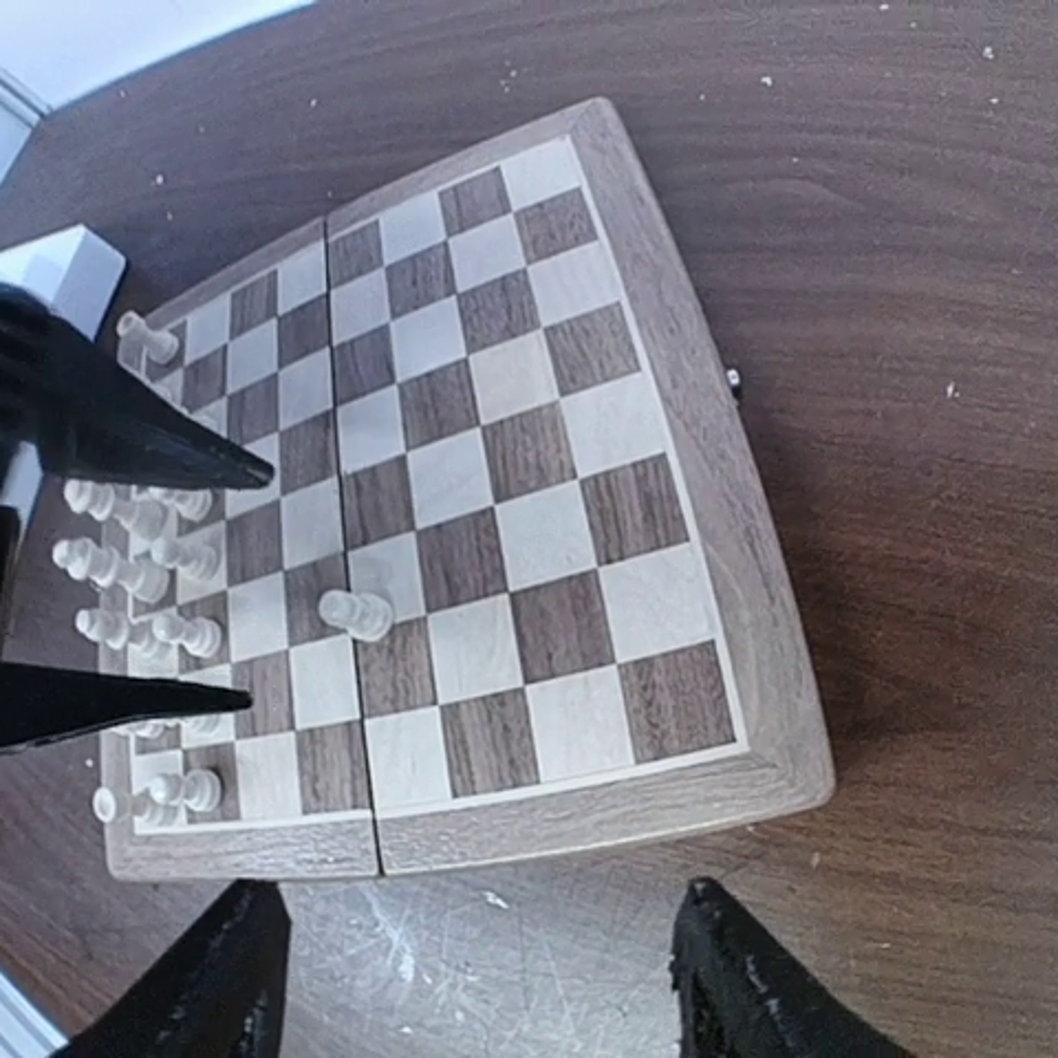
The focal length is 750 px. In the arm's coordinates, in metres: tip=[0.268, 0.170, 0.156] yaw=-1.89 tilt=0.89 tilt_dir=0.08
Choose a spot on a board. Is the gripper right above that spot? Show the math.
Board: pixel (501, 435)
Where the gripper would land: (671, 850)
Gap right in the picture: about -0.041 m
Gap up in the picture: about 0.141 m
Picture right, in the arm's axes = (cos(yaw), sin(yaw)) = (cos(-1.89), sin(-1.89)) = (-0.314, -0.949)
Picture up, in the arm's axes = (-sin(yaw), cos(yaw)) = (0.949, -0.314)
Move = gap right * picture right + gap up * picture up = -0.041 * (-0.314, -0.949) + 0.141 * (0.949, -0.314) = (0.147, -0.005) m
Target = tip + move = (0.268, 0.170) + (0.147, -0.005) = (0.415, 0.165) m
Distance to move = sqrt(0.147^2 + (-0.005)^2) = 0.147 m
Lined up (within 0.02 m)? 0.147 >= 0.02, so no
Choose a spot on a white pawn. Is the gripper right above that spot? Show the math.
White pawn: pixel (364, 616)
Where the gripper would land: (671, 850)
Gap right in the picture: about -0.089 m
Gap up in the picture: about 0.081 m
Picture right, in the arm's axes = (cos(yaw), sin(yaw)) = (cos(-1.89), sin(-1.89)) = (-0.314, -0.949)
Picture up, in the arm's axes = (-sin(yaw), cos(yaw)) = (0.949, -0.314)
Move = gap right * picture right + gap up * picture up = -0.089 * (-0.314, -0.949) + 0.081 * (0.949, -0.314) = (0.105, 0.059) m
Target = tip + move = (0.268, 0.170) + (0.105, 0.059) = (0.373, 0.229) m
Distance to move = sqrt(0.105^2 + 0.059^2) = 0.120 m
Lined up (within 0.02 m)? 0.120 >= 0.02, so no
